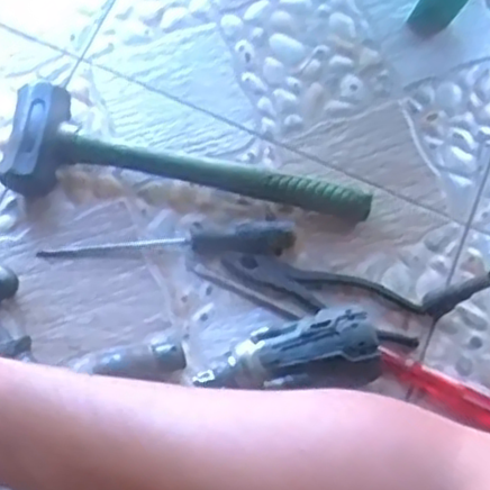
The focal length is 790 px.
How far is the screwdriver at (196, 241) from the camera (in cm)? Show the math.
Edge pixels: (40, 251), (288, 247)
Actual size across the view: about 22.3 cm
Size in the image = sqrt((288 - 40)^2 + (251 - 247)^2) = 248 px
Distance = focal length * actual size / size in the image = 790 * 22.3 / 248 = 71.0 cm
